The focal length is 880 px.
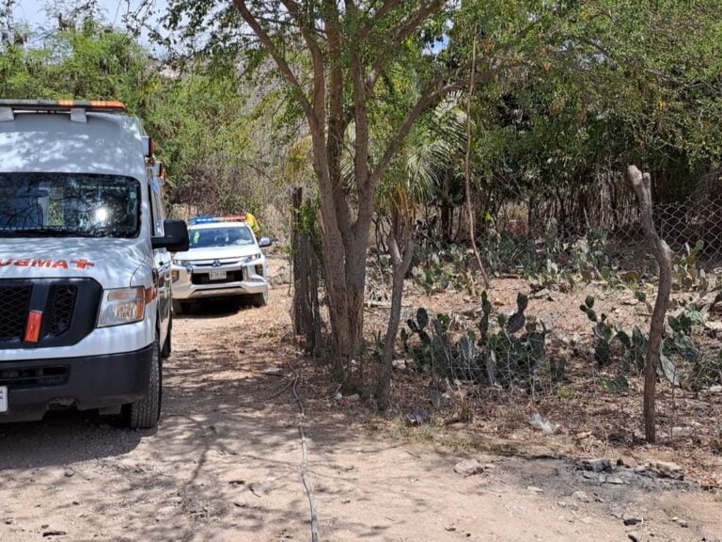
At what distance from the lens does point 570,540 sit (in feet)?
15.2

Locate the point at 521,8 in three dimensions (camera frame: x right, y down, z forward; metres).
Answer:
(1.46, -2.38, 8.08)

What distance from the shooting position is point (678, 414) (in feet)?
22.9

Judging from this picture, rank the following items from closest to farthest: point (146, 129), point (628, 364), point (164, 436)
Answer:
point (164, 436)
point (628, 364)
point (146, 129)

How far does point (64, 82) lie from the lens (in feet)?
60.5

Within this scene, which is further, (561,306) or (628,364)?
(561,306)

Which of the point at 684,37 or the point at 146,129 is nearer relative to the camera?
the point at 684,37

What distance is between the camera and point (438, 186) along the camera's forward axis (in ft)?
65.2

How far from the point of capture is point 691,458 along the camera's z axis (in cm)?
587

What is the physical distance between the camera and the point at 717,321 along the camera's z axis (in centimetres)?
993

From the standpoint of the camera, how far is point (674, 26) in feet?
27.1

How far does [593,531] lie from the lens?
15.7ft

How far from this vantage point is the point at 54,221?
6958 millimetres

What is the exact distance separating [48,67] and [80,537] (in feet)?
50.6

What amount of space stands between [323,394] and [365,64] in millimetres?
3229

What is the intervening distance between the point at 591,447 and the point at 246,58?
5462 millimetres

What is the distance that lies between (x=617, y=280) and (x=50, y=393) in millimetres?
9028

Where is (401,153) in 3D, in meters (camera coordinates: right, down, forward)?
(0.53, -1.52, 11.46)

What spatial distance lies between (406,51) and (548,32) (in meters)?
1.36

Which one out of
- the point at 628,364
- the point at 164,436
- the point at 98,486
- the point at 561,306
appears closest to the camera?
the point at 98,486

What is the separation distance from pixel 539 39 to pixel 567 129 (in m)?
5.90

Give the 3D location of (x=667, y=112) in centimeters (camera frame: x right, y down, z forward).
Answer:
(316, -164, 922)
